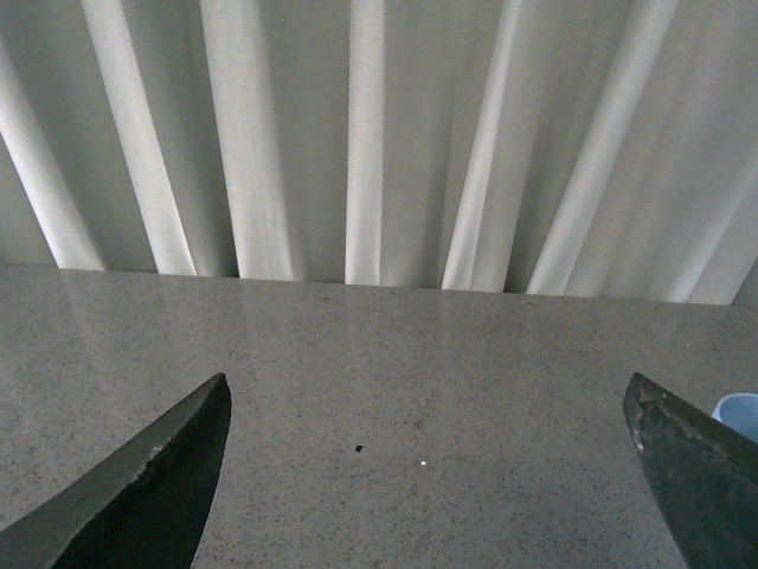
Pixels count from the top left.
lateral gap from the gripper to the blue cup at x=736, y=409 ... Right: 26.2 cm.
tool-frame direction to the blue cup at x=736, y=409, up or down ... Down.
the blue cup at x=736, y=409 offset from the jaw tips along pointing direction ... 18.4 cm.
